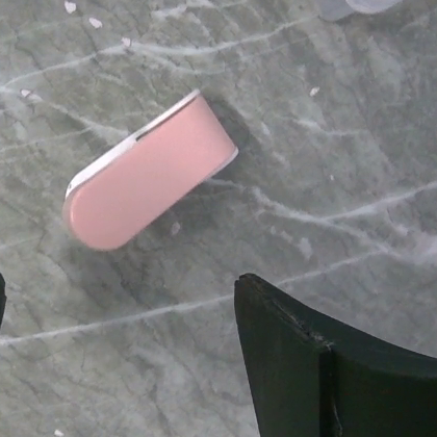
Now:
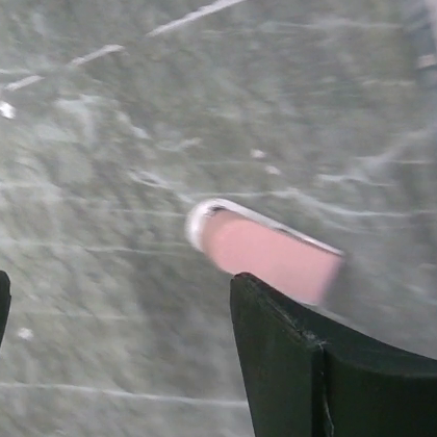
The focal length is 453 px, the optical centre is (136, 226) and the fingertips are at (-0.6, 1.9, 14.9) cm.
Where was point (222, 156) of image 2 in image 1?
[28, 23]
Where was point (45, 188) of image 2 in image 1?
out of view
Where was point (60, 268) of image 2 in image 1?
out of view
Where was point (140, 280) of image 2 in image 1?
out of view
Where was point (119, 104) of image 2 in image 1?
out of view
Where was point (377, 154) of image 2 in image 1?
out of view
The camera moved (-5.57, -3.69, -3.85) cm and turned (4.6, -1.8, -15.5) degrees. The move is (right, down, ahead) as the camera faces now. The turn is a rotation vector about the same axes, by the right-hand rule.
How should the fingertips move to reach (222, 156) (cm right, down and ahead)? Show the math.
In image 1: (28, 23)
Lens distortion: small
Corrected for the turn = (28, 23) rotated by (-4.6, 1.8, 15.5) degrees = (97, 47)
Shift in x = 97 - 222 = -125 px
Pixels from centre = 97 - 136 = -39 px
Depth = (focal length * move right - pixels from centre * move ahead) / shift = (453 * (-5.57) - (-39) * (-3.85)) / (-125) = (-2523.21 - 150.15) / (-125) = -2673.36 / (-125) = 21.4 cm
Right of the camera = (x - centre x) * depth / focal length = (222 - 136) * 21.4 / 453 = 4.1 cm
Down from the camera = (y - centre y) * depth / focal length = (156 - 226) * 21.4 / 453 = -3.3 cm
From the fingertips = (right, down, depth) - fingertips = (4.1, -3.3, 21.4) - (-0.6, 1.9, 14.9) = (4.7, -5.2, 6.5) cm
Would closing now pinch that exact spot? no
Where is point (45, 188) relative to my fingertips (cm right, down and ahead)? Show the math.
In image 1: out of view, so can't triangulate
Estimated depth ~ 22.1 cm
Right of the camera = (x - centre x) * depth / focal length = (45 - 136) * 22.1 / 453 = -4.4 cm
Down from the camera = (y - centre y) * depth / focal length = (188 - 226) * 22.1 / 453 = -1.9 cm
From the fingertips = (right, down, depth) - fingertips = (-4.4, -1.9, 22.1) - (-0.6, 1.9, 14.9) = (-3.8, -3.8, 7.2) cm
Would closing now pinch that exact spot? no
